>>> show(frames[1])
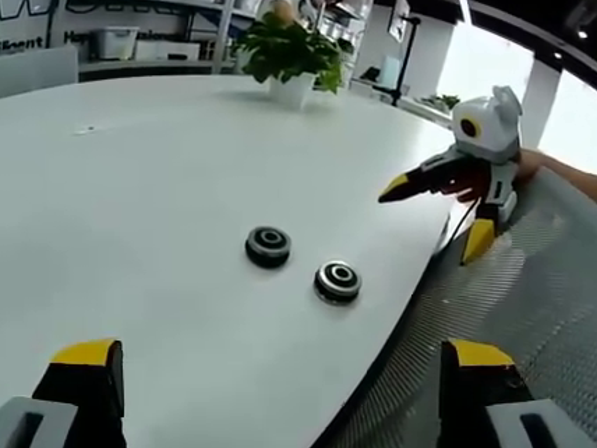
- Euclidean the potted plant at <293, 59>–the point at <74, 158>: 69.9 centimeters
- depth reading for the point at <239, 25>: 262.6 centimeters
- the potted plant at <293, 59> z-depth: 80.9 centimeters
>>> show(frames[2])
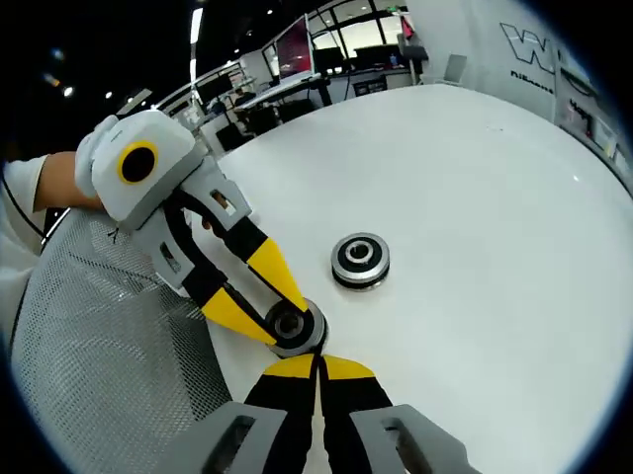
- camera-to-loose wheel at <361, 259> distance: 13.8 centimeters
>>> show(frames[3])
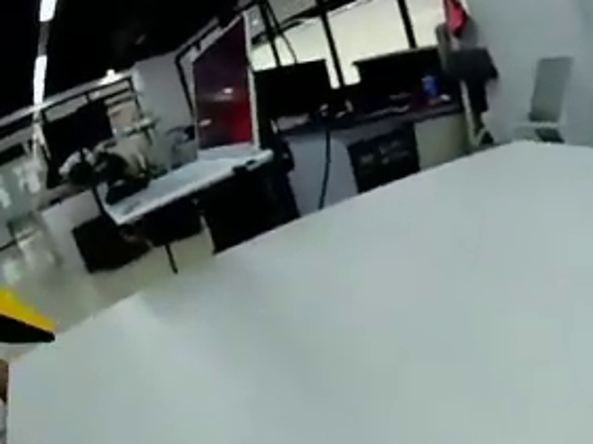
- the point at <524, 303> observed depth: 34.3 centimeters
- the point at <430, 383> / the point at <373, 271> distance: 20.3 centimeters
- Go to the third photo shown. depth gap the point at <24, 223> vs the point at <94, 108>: 112.0 centimeters
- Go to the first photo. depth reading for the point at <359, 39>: 411.1 centimeters
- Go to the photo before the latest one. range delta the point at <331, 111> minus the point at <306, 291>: 33.0 centimeters
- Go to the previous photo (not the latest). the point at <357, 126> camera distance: 35.3 centimeters
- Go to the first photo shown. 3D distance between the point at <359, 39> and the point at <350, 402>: 512.2 centimeters
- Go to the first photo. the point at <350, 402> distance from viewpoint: 18.3 centimeters
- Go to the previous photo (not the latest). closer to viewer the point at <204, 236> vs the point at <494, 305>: the point at <494, 305>
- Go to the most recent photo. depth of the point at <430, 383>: 27.5 centimeters
